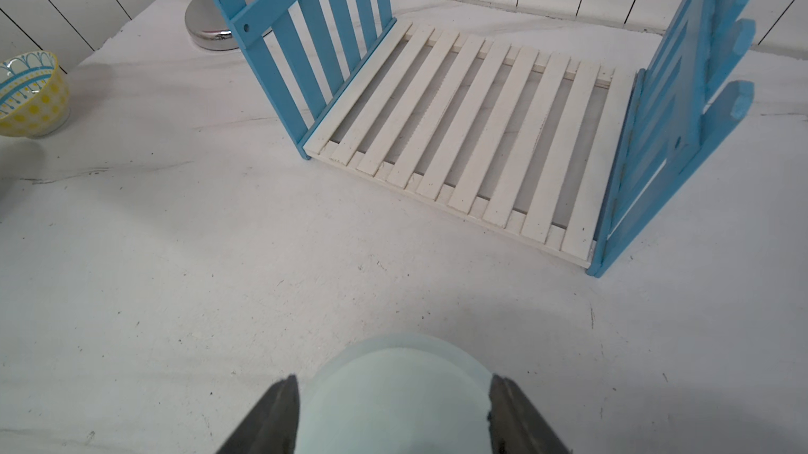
**Question:** Move the jaws to point at the pale blue canister @ <395, 407>: how far each way in m?
**Answer:** 0.000 m to the left; 0.048 m down

**Question:** What's the remaining forward stroke to the pale blue canister @ <395, 407> in m?
**Answer:** 0.031 m

